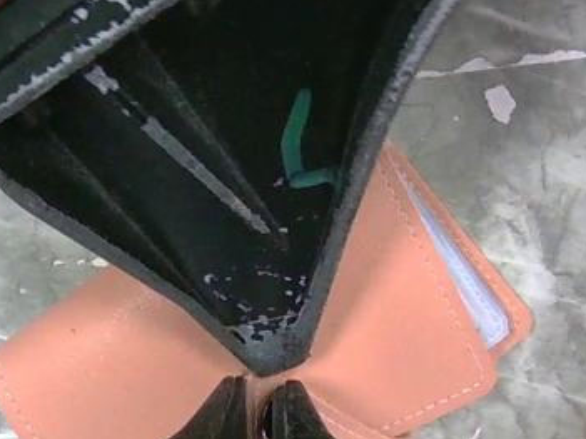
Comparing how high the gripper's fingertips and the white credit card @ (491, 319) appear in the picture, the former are lower.
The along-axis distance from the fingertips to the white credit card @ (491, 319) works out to 1.4 centimeters.
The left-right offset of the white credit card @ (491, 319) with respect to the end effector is 5.1 centimeters right.
